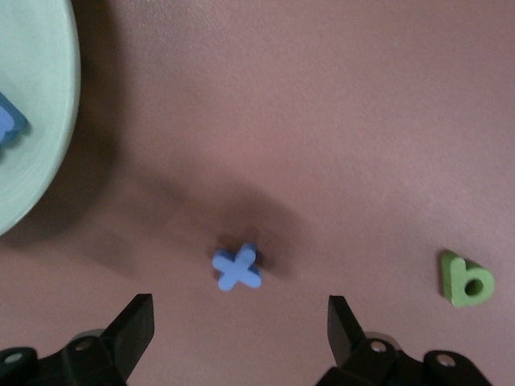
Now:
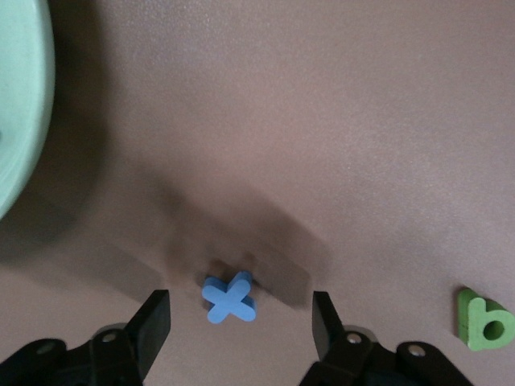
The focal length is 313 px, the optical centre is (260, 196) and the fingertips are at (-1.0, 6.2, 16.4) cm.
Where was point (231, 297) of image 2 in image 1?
[238, 266]
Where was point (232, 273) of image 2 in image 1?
[239, 244]
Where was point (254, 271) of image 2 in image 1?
[258, 242]
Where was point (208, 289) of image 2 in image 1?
[217, 259]
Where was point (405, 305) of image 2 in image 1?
[394, 269]
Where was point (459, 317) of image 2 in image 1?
[443, 277]
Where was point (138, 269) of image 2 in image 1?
[148, 250]
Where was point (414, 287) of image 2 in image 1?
[401, 252]
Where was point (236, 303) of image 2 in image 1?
[244, 271]
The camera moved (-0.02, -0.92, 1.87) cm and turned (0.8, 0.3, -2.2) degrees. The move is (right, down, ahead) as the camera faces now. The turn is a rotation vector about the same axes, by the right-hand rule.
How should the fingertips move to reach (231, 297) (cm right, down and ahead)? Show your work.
Match in image 1: (238, 266)
Lens distortion: small
Without the rotation = (238, 266) rotated by (-0.8, -0.3, 2.2) degrees = (234, 270)
Shift in y = 270 - 297 = -27 px
Pixels from centre = 270 - 196 = 74 px
Depth = (focal length * move down - pixels from centre * move ahead) / shift = (313 * (-0.92) - 74 * 1.87) / (-27) = (-287.96 - 138.38) / (-27) = -426.34 / (-27) = 15.8 cm
Right of the camera = (x - centre x) * depth / focal length = (231 - 260) * 15.8 / 313 = -1.5 cm
Down from the camera = (y - centre y) * depth / focal length = (297 - 196) * 15.8 / 313 = 5.1 cm
From the fingertips = (right, down, depth) - fingertips = (-1.5, 5.1, 15.8) - (-1.0, 6.2, 16.4) = (-0.5, -1.1, -0.6) cm
Would closing now pinch that exact spot? maybe
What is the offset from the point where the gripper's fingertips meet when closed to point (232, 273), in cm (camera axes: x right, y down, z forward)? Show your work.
Match in image 1: (239, 244)
Lens distortion: small
Without the rotation = (239, 244) rotated by (-0.8, -0.3, 2.2) degrees = (235, 248)
Shift in y = 248 - 273 = -25 px
Pixels from centre = 248 - 196 = 52 px
Depth = (focal length * move down - pixels from centre * move ahead) / shift = (313 * (-0.92) - 52 * 1.87) / (-25) = (-287.96 - 97.24) / (-25) = -385.2 / (-25) = 15.4 cm
Right of the camera = (x - centre x) * depth / focal length = (232 - 260) * 15.4 / 313 = -1.4 cm
Down from the camera = (y - centre y) * depth / focal length = (273 - 196) * 15.4 / 313 = 3.8 cm
From the fingertips = (right, down, depth) - fingertips = (-1.4, 3.8, 15.4) - (-1.0, 6.2, 16.4) = (-0.4, -2.4, -1.0) cm
Would closing now pinch that exact spot? no
